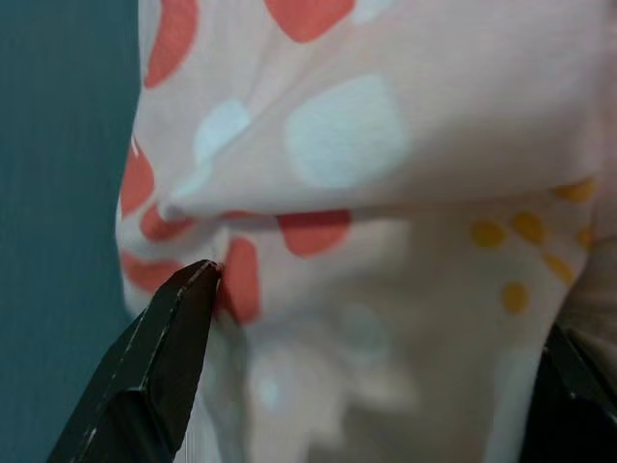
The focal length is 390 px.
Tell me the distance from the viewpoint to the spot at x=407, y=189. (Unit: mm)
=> 67 millimetres
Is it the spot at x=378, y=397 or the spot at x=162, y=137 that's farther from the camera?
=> The spot at x=162, y=137
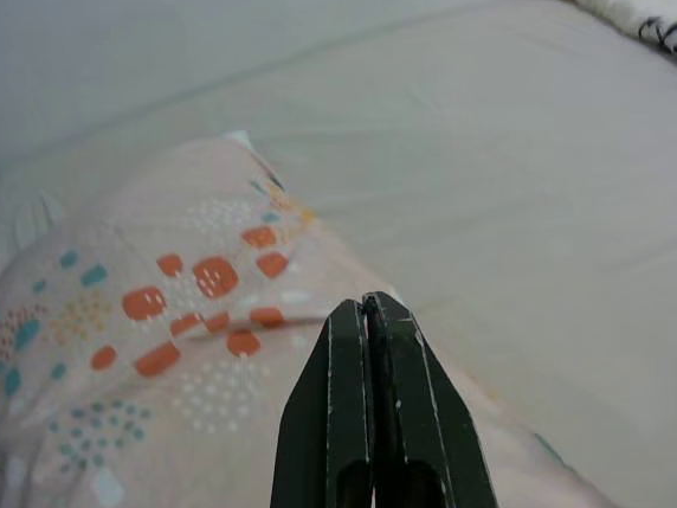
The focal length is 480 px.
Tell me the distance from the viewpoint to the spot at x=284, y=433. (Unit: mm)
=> 71 millimetres
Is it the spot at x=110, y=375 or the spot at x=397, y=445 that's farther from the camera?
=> The spot at x=110, y=375
